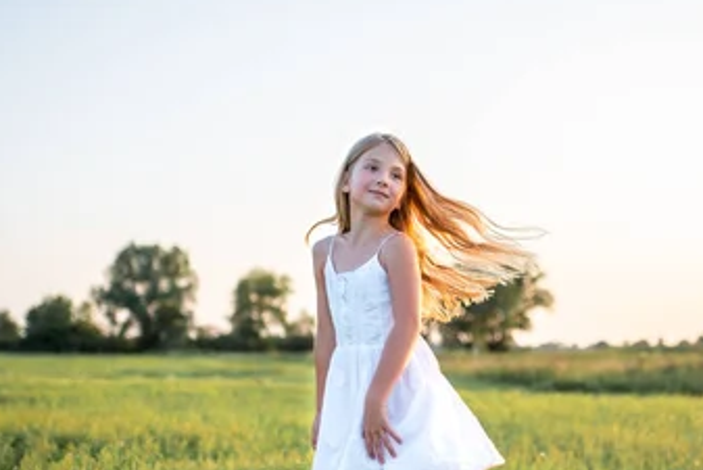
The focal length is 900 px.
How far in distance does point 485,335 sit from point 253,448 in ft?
187

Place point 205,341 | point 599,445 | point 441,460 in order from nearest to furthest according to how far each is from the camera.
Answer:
point 441,460, point 599,445, point 205,341

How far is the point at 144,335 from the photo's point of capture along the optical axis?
3019 inches

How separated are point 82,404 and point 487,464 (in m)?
13.8

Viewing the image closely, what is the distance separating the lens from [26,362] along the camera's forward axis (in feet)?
120

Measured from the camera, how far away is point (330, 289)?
4.14 metres

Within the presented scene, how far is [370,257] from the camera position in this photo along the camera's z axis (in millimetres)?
3961

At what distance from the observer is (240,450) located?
10.1m

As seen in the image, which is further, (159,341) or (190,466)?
(159,341)

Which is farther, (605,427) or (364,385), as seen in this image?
(605,427)

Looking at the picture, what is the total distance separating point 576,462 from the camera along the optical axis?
28.8 feet

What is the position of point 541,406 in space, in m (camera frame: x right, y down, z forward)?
(3.43, 3.10, 15.82)

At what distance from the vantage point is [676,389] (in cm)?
2364

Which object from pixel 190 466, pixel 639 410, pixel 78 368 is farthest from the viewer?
pixel 78 368

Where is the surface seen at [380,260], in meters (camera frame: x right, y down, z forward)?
(0.13, 0.11, 3.90)

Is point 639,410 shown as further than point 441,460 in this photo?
Yes

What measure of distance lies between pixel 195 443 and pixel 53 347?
47.6 meters

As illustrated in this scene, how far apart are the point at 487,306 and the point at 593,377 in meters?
36.9

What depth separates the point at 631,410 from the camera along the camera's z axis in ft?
49.1

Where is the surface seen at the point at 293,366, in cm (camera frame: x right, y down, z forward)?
(-244, 561, 3840)

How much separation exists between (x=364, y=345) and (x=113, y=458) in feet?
20.3

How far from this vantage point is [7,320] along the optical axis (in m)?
64.4

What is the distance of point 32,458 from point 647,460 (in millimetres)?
6361
